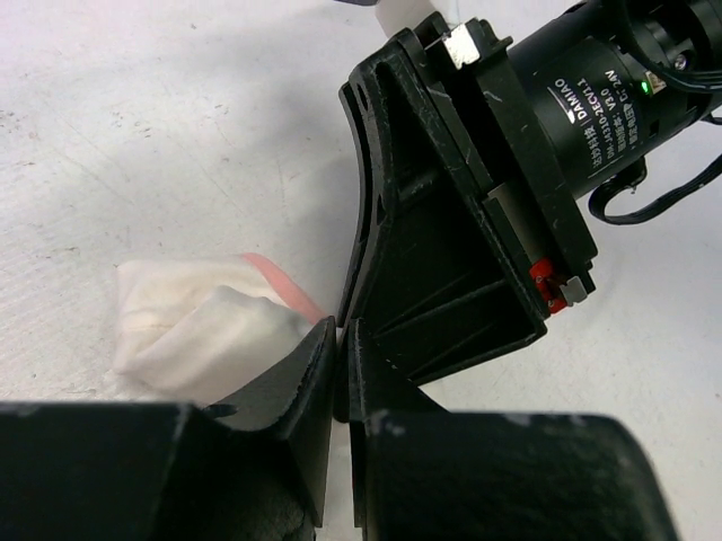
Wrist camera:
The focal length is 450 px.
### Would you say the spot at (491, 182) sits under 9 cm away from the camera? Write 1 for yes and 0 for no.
0

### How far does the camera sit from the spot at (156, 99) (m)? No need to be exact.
0.20 m

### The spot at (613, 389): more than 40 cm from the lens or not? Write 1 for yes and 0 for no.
0

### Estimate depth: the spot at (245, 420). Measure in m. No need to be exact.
0.07 m

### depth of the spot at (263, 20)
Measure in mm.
250 mm

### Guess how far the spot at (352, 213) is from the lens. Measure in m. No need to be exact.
0.22 m

